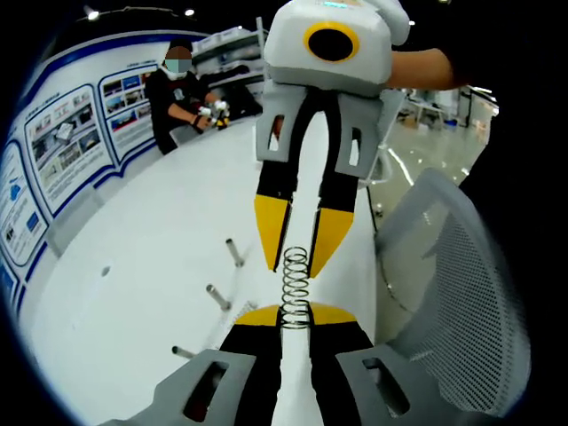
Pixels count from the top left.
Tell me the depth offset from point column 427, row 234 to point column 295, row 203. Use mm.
202 millimeters

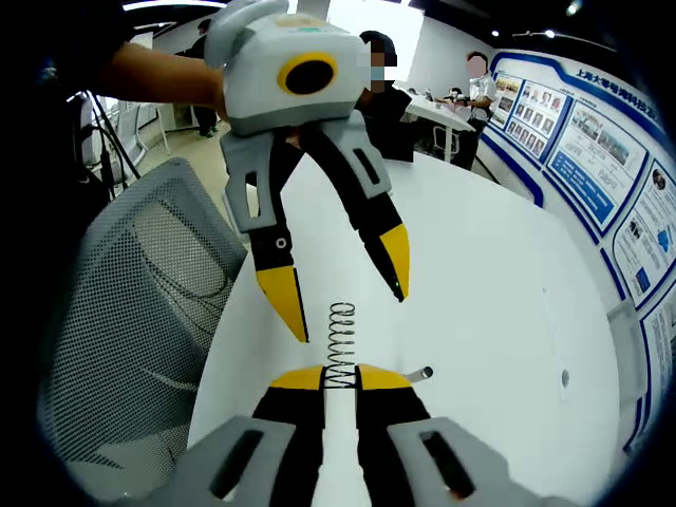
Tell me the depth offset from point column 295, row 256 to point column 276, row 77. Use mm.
-233 millimeters

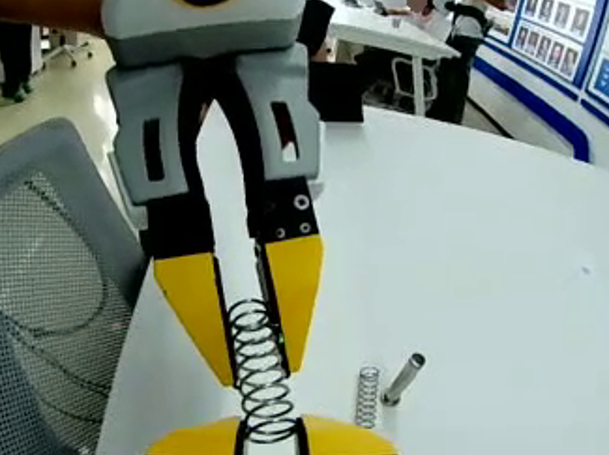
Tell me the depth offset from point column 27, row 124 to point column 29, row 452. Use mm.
-1939 millimeters

